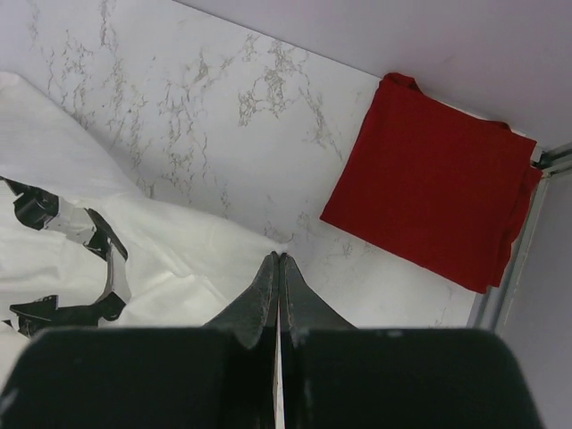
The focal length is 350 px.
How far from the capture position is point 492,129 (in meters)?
0.440

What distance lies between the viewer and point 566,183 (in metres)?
0.465

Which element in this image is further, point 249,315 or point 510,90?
point 510,90

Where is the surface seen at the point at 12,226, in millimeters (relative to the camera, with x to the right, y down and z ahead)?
(-336, 14, 428)

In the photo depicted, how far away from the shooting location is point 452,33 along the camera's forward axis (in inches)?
14.39

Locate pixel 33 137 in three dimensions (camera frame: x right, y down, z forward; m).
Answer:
(-0.325, -0.101, 0.448)

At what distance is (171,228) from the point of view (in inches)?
12.03

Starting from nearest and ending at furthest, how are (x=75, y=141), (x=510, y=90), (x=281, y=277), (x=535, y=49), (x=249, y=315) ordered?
(x=249, y=315), (x=281, y=277), (x=535, y=49), (x=510, y=90), (x=75, y=141)

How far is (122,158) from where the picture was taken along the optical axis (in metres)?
0.461

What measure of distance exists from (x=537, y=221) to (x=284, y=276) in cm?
51.2

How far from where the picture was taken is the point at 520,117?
44.6 cm

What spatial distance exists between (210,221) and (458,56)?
0.332m

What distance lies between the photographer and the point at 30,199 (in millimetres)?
428

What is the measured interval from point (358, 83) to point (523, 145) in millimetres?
224

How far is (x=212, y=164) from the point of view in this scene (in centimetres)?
46.3

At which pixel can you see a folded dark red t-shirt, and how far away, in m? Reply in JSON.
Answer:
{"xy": [429, 188], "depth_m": 0.435}

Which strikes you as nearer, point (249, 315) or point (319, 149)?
point (249, 315)

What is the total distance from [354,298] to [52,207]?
0.391 meters

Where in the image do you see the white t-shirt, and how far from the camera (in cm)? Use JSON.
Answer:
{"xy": [179, 259], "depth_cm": 32.2}
